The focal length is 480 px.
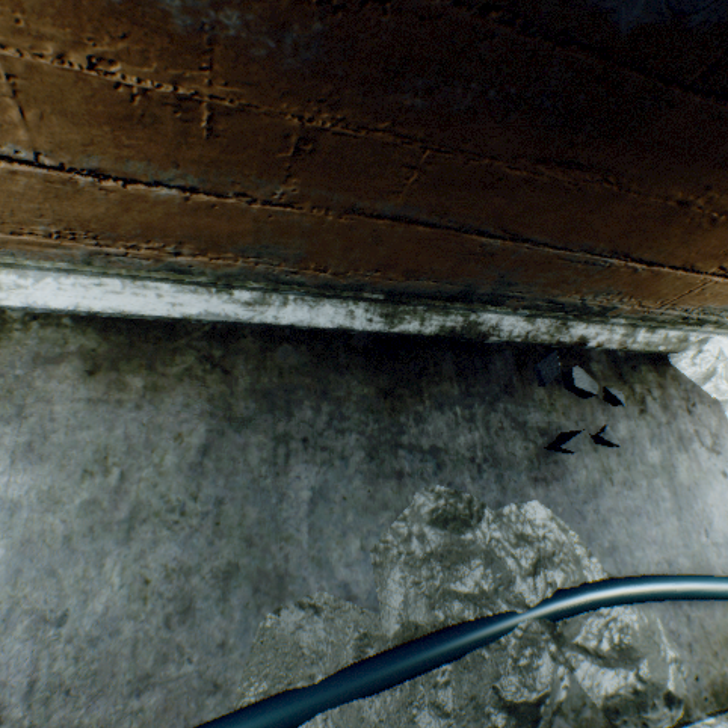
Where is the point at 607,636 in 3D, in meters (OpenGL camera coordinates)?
(0.91, -1.00, -1.79)

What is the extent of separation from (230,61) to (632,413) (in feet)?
7.35

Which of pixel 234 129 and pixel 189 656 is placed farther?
pixel 189 656

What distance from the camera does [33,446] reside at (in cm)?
151

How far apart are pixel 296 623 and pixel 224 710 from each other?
271mm

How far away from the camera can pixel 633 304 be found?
2093mm

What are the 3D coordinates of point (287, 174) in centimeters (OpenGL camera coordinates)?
(-19, 48, -121)

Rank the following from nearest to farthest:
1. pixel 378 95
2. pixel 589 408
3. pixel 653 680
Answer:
pixel 378 95, pixel 653 680, pixel 589 408

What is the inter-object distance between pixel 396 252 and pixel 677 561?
1830 mm

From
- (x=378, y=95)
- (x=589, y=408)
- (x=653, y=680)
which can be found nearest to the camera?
(x=378, y=95)

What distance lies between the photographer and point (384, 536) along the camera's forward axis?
172 centimetres

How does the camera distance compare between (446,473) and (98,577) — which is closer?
(98,577)

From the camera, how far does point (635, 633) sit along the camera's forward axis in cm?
181

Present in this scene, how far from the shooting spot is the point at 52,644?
1375mm

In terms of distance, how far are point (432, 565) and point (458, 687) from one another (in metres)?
0.36

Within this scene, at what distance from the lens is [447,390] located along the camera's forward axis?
2007 mm

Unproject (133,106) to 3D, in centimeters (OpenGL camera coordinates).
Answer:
(-47, 54, -100)

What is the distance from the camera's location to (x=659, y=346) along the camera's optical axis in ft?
7.98

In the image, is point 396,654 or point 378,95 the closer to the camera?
point 378,95

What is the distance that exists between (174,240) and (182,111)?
1.65 feet

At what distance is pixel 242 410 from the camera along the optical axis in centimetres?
172

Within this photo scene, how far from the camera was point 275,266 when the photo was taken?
162 cm

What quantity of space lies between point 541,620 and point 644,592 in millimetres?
498
